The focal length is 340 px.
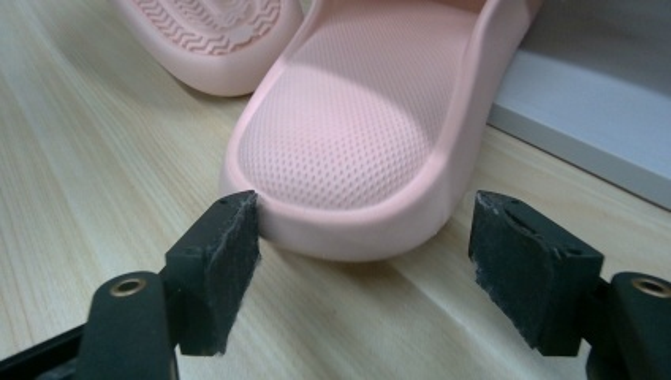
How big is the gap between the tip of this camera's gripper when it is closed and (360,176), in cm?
1.4

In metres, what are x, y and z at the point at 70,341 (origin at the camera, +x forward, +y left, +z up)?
(0.057, 0.044, -0.025)

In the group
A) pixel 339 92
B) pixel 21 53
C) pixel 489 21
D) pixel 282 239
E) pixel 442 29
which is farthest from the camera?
pixel 21 53

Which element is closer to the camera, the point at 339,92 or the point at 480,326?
the point at 480,326

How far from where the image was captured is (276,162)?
4.53 inches

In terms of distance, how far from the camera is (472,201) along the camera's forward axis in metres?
0.142

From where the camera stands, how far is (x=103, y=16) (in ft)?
0.951

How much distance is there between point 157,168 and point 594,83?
220mm

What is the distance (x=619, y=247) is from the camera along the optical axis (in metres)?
0.125

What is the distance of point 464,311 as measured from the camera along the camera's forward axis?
0.380 feet

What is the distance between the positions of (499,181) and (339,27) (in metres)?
0.108

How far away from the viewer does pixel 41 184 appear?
17.0 centimetres

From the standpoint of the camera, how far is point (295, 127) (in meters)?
0.134

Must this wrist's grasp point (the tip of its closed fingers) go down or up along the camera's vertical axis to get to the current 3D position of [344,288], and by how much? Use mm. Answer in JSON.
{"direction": "down", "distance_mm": 27}

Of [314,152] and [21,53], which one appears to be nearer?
[314,152]

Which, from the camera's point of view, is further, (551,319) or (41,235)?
(41,235)

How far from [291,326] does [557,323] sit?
0.259ft

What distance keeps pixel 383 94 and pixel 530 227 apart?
0.276 feet

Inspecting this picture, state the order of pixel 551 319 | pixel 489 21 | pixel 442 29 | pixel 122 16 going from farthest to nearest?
pixel 122 16 > pixel 442 29 > pixel 489 21 > pixel 551 319

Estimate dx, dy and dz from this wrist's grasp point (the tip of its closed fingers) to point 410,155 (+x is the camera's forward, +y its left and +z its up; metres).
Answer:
(0.008, -0.018, 0.020)

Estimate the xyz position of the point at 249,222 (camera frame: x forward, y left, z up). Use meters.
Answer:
(0.089, 0.022, -0.008)

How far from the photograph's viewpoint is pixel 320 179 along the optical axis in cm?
11.8

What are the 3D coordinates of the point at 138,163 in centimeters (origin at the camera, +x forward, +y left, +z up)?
(17.3, 9.9, 1.4)

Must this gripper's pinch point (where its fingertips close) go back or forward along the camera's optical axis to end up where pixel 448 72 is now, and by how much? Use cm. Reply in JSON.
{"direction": "forward", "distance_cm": 3.5}

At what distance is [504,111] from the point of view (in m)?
0.161

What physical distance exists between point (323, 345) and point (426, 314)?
3.6 cm

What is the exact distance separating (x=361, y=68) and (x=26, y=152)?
0.611 feet
